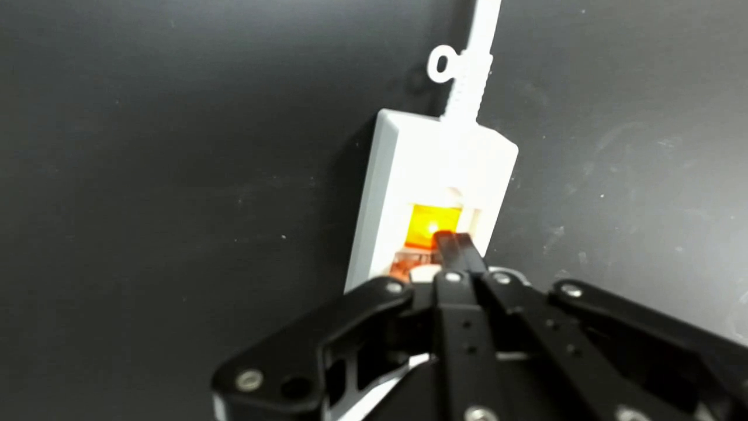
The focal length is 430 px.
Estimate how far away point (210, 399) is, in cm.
7.8
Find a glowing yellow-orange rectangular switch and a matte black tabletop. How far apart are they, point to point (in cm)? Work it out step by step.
Glowing yellow-orange rectangular switch: pixel (427, 221), depth: about 17.6 cm
Matte black tabletop: pixel (176, 175), depth: about 18.1 cm
Gap in the image plane: about 10.7 cm
Depth gap = 18.1 - 17.6 = 0.5 cm
Total distance = sqrt(gap in the image plane^2 + depth gap^2) = sqrt(10.7^2 + 0.5^2) = 10.7 cm
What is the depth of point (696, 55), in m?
0.211
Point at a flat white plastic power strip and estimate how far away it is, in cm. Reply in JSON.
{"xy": [443, 161], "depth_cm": 16.5}
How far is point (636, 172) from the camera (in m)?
0.231
